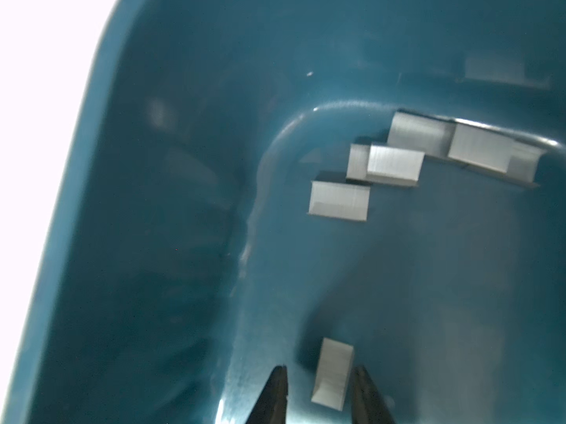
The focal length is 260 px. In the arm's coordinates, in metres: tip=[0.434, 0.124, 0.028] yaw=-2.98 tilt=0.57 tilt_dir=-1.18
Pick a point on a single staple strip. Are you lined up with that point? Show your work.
Single staple strip: pixel (333, 373)
Where the gripper would land: (320, 365)
Error right in the picture ≈ 0.004 m
Error up in the picture ≈ -0.004 m
Picture right, in the arm's axes = (cos(yaw), sin(yaw)) = (cos(-2.98), sin(-2.98)) = (-0.987, -0.161)
Picture up, in the arm's axes = (-sin(yaw), cos(yaw)) = (0.161, -0.987)
Move = error right × picture right + error up × picture up = 0.004 × (-0.987, -0.161) + (-0.004) × (0.161, -0.987) = (-0.005, 0.003) m
Target = tip + move = (0.434, 0.124) + (-0.005, 0.003) = (0.429, 0.127) m
Distance to move = √((-0.005)² + 0.003²) = 0.006 m
Lined up (within 0.02 m)? 0.006 < 0.02, so yes
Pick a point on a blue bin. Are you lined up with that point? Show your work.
Blue bin: pixel (156, 249)
Where the gripper would land: (320, 365)
Error right in the picture ≈ -0.038 m
Error up in the picture ≈ 0.043 m
Picture right, in the arm's axes = (cos(yaw), sin(yaw)) = (cos(-2.98), sin(-2.98)) = (-0.987, -0.161)
Picture up, in the arm's axes = (-sin(yaw), cos(yaw)) = (0.161, -0.987)
Move = error right × picture right + error up × picture up = -0.038 × (-0.987, -0.161) + 0.043 × (0.161, -0.987) = (0.044, -0.036) m
Target = tip + move = (0.434, 0.124) + (0.044, -0.036) = (0.478, 0.088) m
Distance to move = √(0.044² + (-0.036)²) = 0.057 m
Lined up (within 0.02 m)? 0.057 ≥ 0.02, so no
